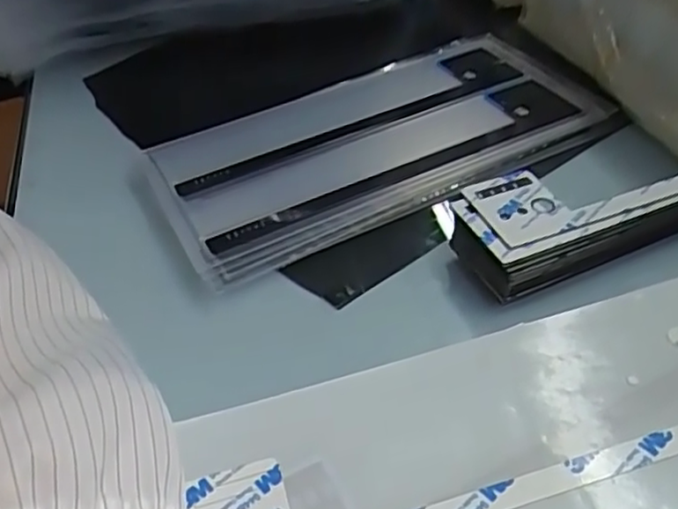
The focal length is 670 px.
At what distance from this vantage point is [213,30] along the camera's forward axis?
49.8 centimetres

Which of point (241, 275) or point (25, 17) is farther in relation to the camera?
point (25, 17)

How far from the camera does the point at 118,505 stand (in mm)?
186

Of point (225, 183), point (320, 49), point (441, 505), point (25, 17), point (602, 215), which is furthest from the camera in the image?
point (320, 49)

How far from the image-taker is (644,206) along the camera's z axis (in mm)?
294

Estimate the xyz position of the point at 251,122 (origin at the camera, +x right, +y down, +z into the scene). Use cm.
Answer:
(-5.1, -7.7, 39.2)

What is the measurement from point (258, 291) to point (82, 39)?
0.274 m

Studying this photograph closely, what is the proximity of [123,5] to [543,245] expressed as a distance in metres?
0.305

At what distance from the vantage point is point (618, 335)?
0.880ft

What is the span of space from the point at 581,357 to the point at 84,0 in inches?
14.44

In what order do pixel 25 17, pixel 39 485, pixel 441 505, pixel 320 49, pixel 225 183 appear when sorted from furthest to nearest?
1. pixel 320 49
2. pixel 25 17
3. pixel 225 183
4. pixel 441 505
5. pixel 39 485

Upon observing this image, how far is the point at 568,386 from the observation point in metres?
0.255

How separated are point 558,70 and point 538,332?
0.239m

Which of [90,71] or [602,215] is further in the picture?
[90,71]

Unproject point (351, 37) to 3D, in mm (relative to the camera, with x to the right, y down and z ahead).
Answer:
(10, -171, 527)

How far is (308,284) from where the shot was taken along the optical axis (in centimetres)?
30.6

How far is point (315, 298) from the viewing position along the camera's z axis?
30.0cm

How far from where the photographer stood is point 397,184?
1.121 feet

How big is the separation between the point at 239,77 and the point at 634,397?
0.436 metres

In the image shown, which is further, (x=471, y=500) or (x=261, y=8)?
(x=261, y=8)

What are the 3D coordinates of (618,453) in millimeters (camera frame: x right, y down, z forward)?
(97, 69, 233)

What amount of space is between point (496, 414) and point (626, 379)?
0.053m

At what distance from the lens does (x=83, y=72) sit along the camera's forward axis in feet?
1.534
